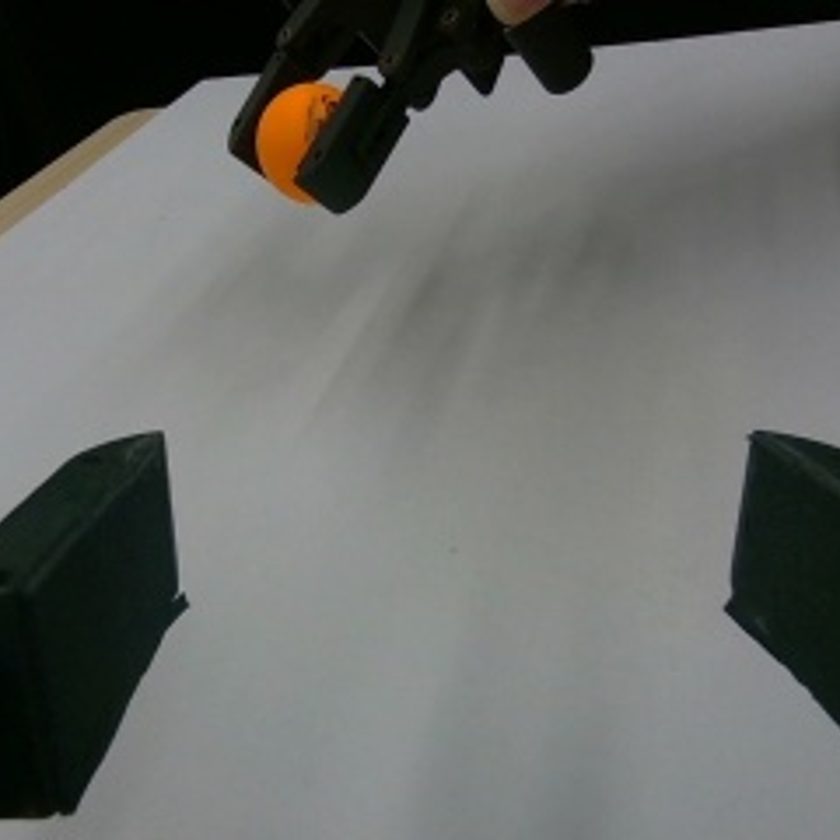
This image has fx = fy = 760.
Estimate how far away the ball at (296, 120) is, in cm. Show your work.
True span ~ 3.7 cm
Edge pixels: (279, 186), (307, 81)
Span in the image = sqrt((307 - 279)**2 + (186 - 81)**2) = 109 px
Depth = focal length * true span / span in the image = 760 * 3.7 / 109 = 25.8 cm
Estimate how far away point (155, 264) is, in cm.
42.4
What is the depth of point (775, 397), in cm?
26.4
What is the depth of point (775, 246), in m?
0.331
